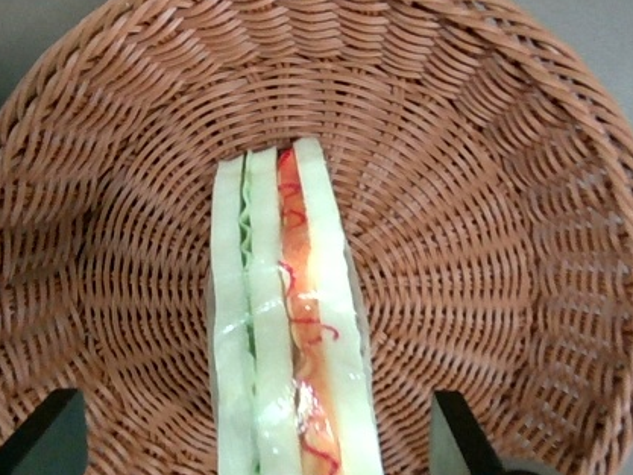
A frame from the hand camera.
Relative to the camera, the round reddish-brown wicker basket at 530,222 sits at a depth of 27.3 centimeters.
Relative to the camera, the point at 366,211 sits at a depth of 26.9 centimeters.
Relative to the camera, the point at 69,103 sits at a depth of 23.1 centimeters.
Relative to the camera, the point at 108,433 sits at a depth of 28.6 centimeters.
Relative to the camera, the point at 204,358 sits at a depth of 28.5 centimeters.
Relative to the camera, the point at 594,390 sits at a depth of 25.6 centimeters.
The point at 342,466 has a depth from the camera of 18.2 centimeters.
